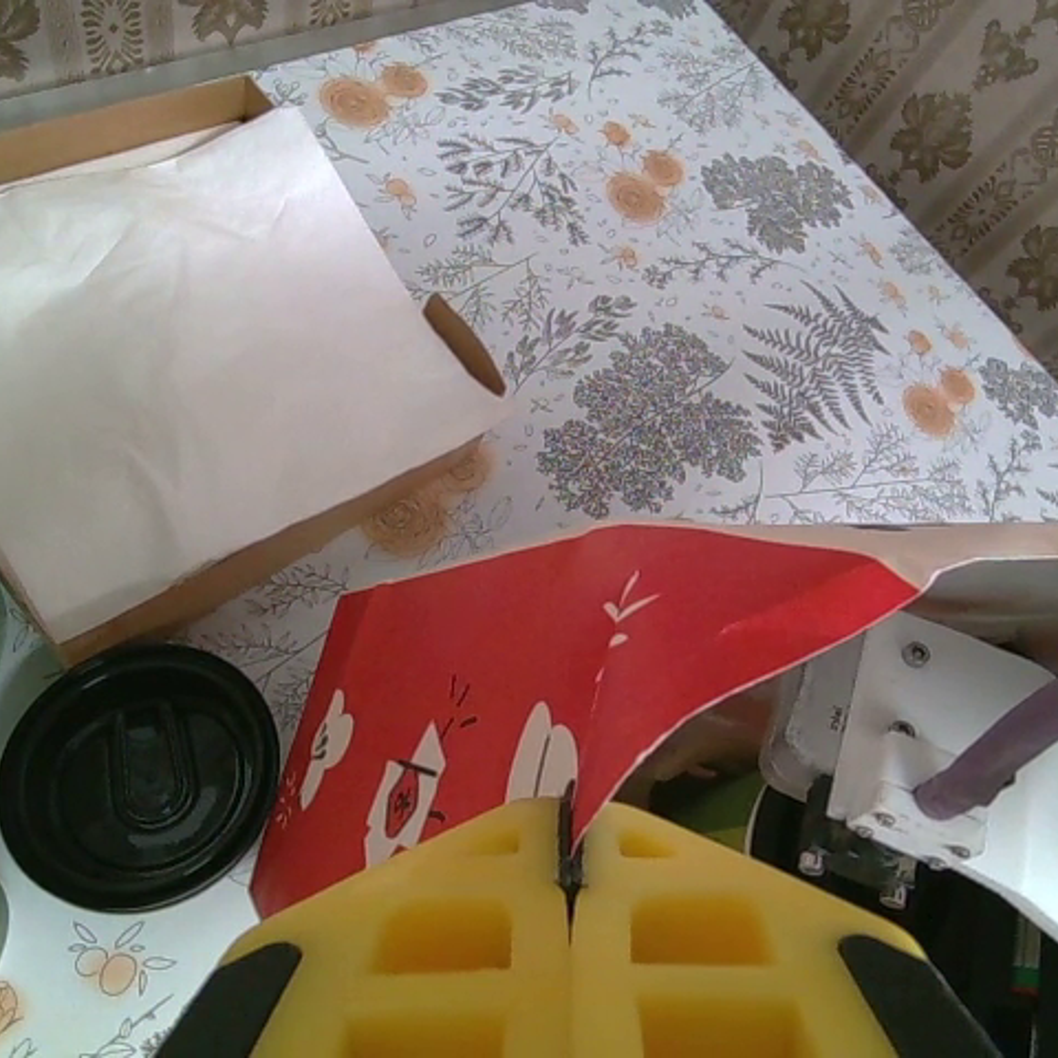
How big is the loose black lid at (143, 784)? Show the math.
Physical span ≈ 9.1 cm
Opposite edges: (47, 688), (230, 870)
Span in pixels = sqrt((230 - 47)^2 + (870 - 688)^2) = 258 px
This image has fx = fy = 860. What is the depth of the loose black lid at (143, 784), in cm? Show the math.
Distance from the camera = focal length * physical span / span in pixels = 860 * 9.1 / 258 = 30.3 cm
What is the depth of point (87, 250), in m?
0.359
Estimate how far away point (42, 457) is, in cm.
31.7
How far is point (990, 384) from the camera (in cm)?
60.3
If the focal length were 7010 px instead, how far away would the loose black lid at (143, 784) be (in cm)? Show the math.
Distance from the camera = focal length * physical span / span in pixels = 7010 * 9.1 / 258 = 247.3 cm
